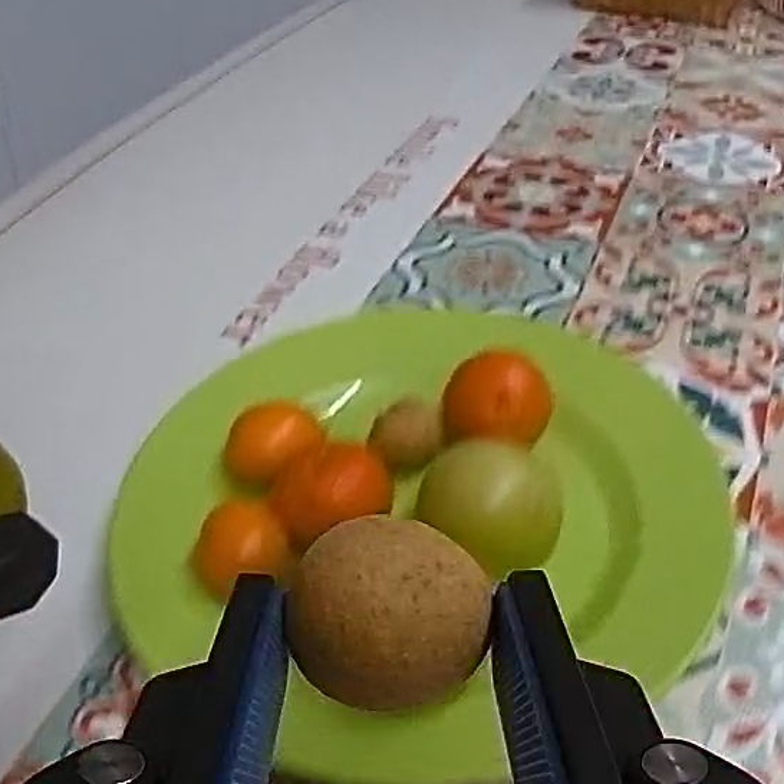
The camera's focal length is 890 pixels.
The green plate located at [644, 553] is at a depth of 28.5 centimetres.
Width-wise, the small brown round fruit located at [388, 612] comes in at 2.7 centimetres.
